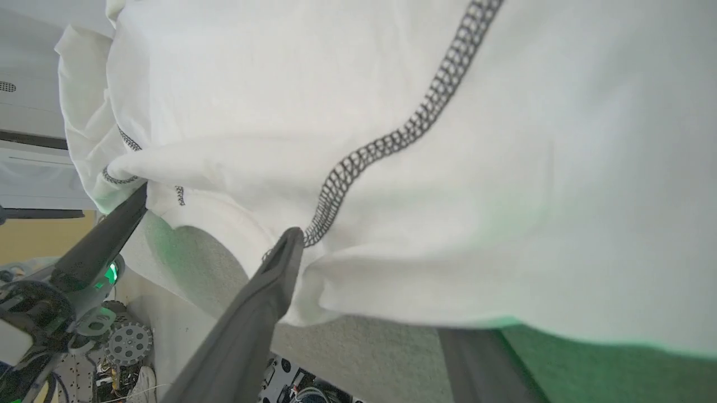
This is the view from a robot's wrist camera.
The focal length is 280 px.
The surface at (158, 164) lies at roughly 16.5 cm from the camera.
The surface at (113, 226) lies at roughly 19.5 cm from the camera.
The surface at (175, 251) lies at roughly 22.5 cm from the camera.
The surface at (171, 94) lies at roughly 18.7 cm from the camera.
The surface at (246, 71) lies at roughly 13.4 cm from the camera.
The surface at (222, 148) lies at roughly 13.3 cm from the camera.
